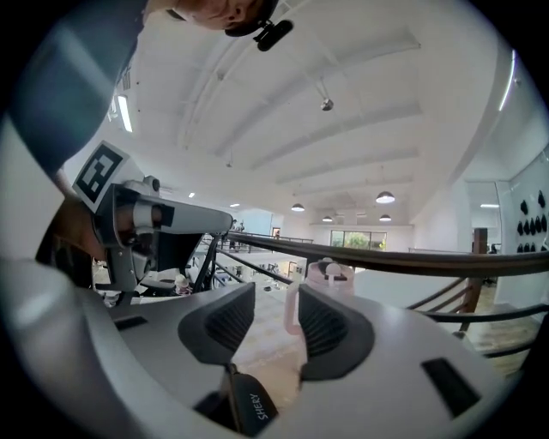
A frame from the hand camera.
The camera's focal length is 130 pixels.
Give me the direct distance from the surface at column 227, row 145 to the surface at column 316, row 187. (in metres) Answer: 4.30 m.
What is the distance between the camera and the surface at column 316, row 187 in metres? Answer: 6.05 m.
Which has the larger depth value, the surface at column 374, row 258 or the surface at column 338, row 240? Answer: The surface at column 338, row 240.
